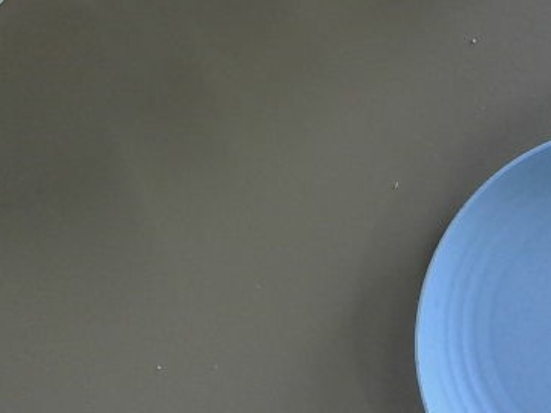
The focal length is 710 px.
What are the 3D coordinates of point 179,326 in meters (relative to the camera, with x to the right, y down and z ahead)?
(-0.051, 0.064, 0.395)

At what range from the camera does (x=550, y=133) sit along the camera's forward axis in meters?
0.383

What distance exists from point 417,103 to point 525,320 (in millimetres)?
134

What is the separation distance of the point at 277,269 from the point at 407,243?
7.2cm

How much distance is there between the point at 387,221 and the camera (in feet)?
1.275

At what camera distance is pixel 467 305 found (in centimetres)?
38.5

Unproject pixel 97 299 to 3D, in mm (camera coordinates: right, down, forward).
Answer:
(-95, 49, 396)

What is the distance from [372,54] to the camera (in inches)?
15.03

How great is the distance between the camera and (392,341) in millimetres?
393

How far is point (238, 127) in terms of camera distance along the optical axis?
15.25 inches

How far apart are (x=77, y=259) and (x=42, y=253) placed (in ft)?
0.062

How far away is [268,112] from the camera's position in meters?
0.386

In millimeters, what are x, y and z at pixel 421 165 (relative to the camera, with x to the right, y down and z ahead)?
(80, -22, 386)

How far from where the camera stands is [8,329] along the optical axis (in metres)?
0.399

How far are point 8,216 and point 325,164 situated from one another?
17.1 cm

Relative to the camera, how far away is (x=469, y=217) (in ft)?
1.220

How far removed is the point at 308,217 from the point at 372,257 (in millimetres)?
41

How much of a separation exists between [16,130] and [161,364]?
14.7cm
